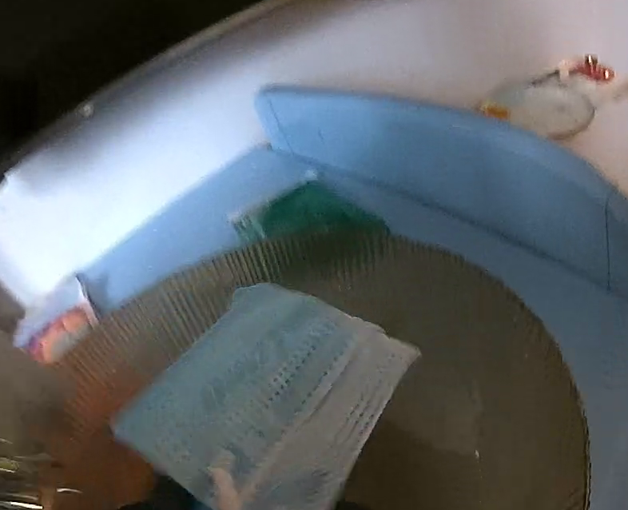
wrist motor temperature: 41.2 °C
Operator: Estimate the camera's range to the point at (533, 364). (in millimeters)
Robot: about 175 millimetres
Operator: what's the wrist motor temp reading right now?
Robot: The wrist motor is at 41.2 °C.
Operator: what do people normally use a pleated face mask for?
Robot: It's worn over the nose and mouth to limit the spread of droplets and germs.
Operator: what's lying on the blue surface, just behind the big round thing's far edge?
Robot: a green flat item
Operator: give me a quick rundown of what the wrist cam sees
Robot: A pale blue pleated face mask is in the foreground, over a big round brownish object with a ribbed edge. Behind that is a blue surface with a raised blue wall, with a green flat item and a colourful packet near the edges. The view is tilted and a bit blurry, with a white surface beyond and a dark area in the top left corner.
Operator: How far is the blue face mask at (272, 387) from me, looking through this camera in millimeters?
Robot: about 108 millimetres
